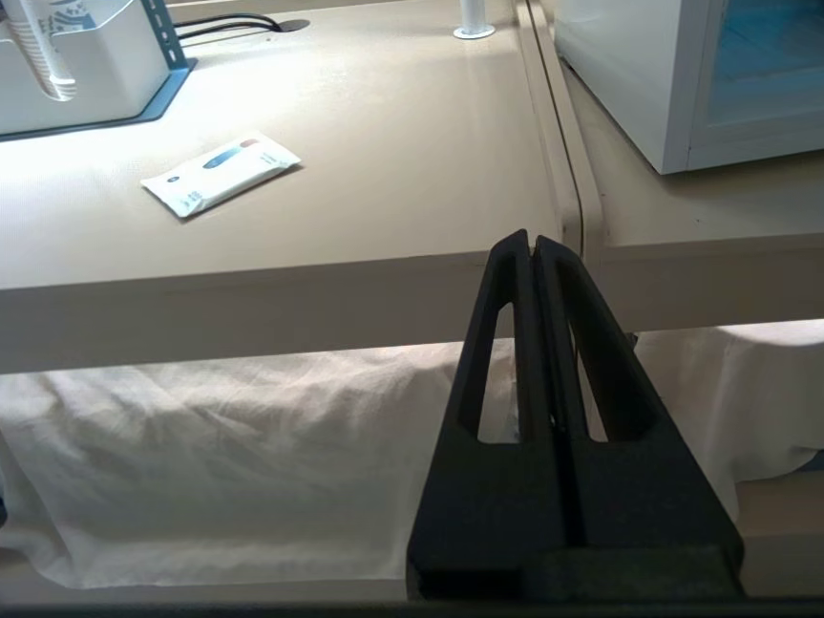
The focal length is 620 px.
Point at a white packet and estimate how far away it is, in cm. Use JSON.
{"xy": [250, 160], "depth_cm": 59.4}
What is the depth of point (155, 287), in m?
0.48
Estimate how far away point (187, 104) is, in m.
0.74
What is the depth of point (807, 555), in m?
0.82
